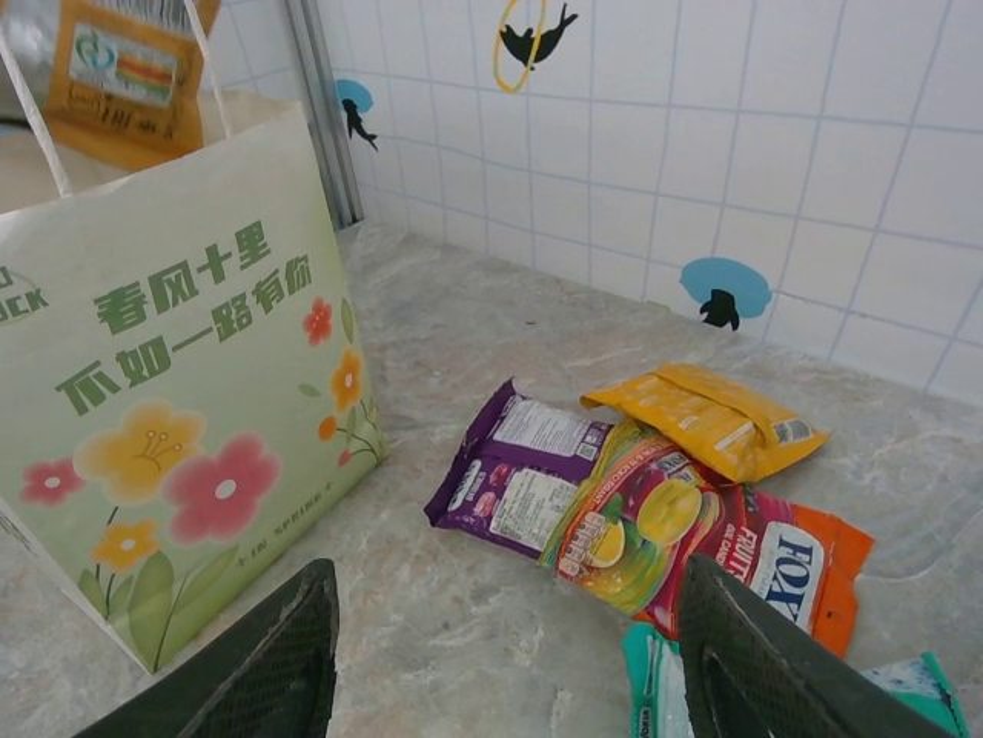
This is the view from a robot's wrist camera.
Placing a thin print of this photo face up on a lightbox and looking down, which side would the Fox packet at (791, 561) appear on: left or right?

Right

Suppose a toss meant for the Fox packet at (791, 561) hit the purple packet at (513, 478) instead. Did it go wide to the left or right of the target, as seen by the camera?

Left

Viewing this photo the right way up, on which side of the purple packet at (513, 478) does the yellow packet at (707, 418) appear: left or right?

Right

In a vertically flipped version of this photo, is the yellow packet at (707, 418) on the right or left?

Right

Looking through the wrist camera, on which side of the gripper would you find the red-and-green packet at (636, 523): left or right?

Right

